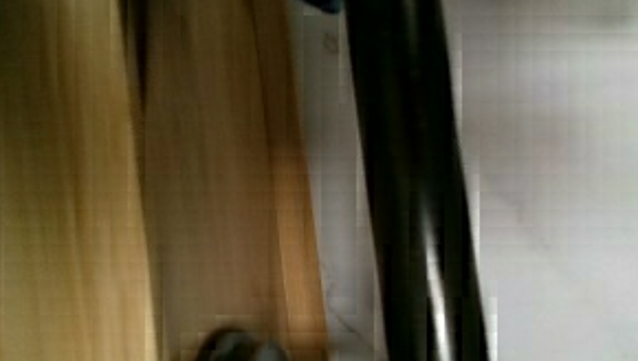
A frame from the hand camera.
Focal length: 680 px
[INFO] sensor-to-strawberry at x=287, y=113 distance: Not in view
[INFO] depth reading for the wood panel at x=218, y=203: 16 centimeters
